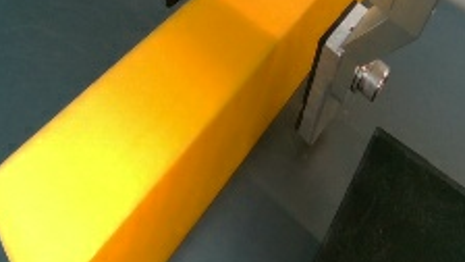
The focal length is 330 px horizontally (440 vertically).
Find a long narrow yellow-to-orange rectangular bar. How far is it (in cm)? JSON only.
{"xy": [96, 202], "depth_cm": 8.5}
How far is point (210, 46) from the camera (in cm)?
11.3
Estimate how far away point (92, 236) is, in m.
0.080
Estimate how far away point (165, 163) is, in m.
0.091
